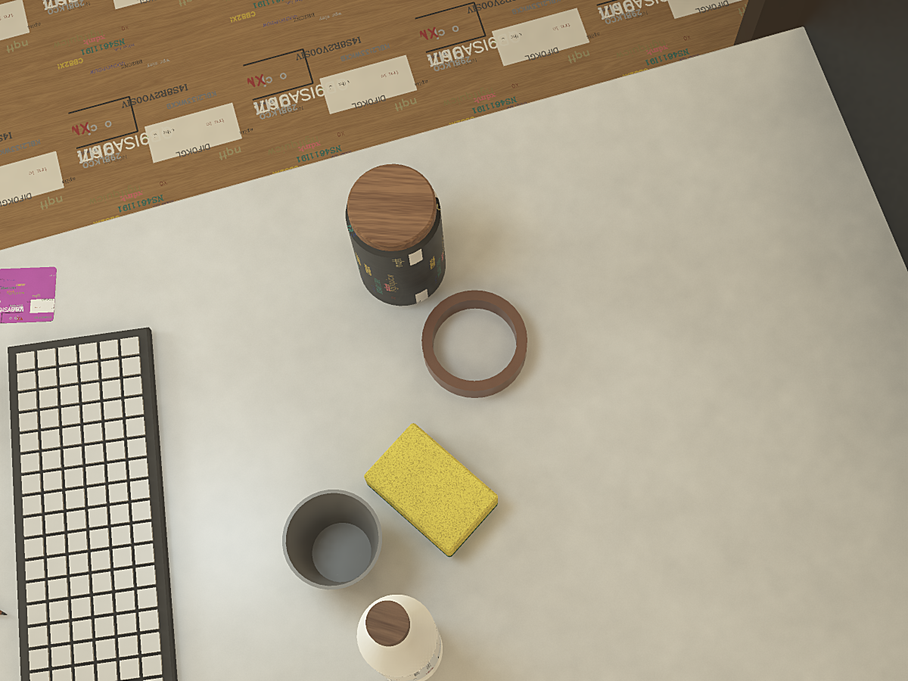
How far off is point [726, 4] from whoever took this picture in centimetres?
235.8 cm.

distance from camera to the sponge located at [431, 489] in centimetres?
115.3 cm.

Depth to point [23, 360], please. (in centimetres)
121.5 cm.

